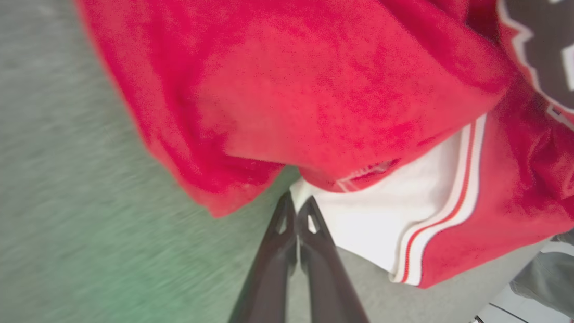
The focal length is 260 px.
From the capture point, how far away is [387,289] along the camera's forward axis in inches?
5.52

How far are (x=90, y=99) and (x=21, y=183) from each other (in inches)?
1.30

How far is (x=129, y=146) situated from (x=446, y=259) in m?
0.17

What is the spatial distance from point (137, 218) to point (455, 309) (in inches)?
8.58

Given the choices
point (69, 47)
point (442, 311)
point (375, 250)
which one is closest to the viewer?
point (69, 47)

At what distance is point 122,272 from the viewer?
90 millimetres

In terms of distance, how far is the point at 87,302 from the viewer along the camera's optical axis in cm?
8.7

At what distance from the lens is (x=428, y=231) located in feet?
0.42

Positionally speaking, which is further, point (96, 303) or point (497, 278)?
point (497, 278)

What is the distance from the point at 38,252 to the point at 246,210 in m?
0.07

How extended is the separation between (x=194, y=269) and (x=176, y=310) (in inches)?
0.73

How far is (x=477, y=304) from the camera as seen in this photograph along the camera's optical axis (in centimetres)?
18.8

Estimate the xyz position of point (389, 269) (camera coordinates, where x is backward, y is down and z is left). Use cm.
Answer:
(-13.1, 5.8, -5.5)

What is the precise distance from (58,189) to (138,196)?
0.075 ft

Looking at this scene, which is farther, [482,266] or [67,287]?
[482,266]

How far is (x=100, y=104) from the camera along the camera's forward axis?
3.24 inches

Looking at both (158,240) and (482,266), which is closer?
(158,240)

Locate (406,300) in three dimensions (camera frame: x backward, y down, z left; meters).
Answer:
(-0.149, 0.087, -0.075)

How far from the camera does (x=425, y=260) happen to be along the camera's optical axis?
135 mm

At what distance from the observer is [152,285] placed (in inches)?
3.70

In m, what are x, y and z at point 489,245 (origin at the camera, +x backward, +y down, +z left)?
(-0.146, 0.053, -0.127)

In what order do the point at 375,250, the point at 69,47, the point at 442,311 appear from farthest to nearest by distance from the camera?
the point at 442,311 → the point at 375,250 → the point at 69,47

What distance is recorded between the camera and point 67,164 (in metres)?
0.08
